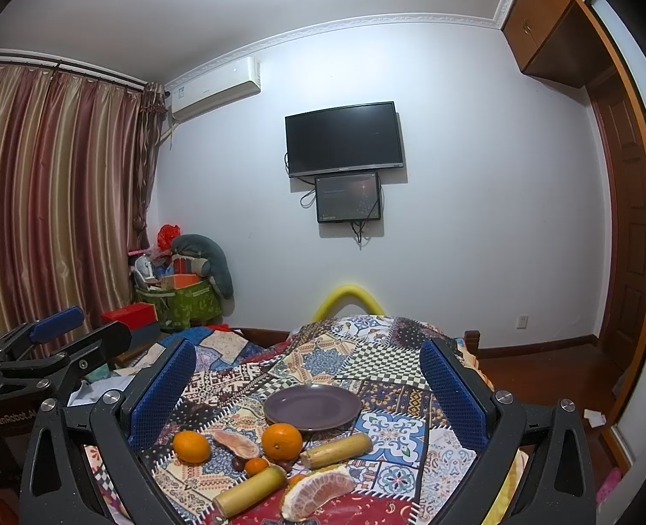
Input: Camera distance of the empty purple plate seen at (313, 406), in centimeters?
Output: 49.5 cm, roughly.
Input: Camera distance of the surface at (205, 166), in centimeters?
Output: 187.2 cm, roughly.
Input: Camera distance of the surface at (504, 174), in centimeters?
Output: 134.3 cm, roughly.
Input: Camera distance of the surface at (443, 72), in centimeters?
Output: 132.7 cm, roughly.
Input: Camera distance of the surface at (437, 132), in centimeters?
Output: 142.1 cm, roughly.
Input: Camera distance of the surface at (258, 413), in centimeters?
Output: 46.2 cm, roughly.
